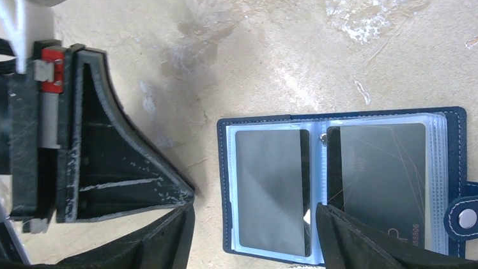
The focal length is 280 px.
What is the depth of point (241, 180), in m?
0.212
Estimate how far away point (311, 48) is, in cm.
18.9
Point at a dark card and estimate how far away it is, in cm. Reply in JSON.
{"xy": [375, 152], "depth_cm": 16.2}
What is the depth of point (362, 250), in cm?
8.6
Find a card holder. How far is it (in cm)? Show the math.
Location: (285, 169)
Edges: (221, 194), (467, 181)
Apparent size = √((467 - 221)² + (194 - 181)²) = 246 px
Real size ≈ 16.0 cm
Distance from the camera = focal length · real size / apparent size = 280 · 16.0 / 246 = 18.2 cm
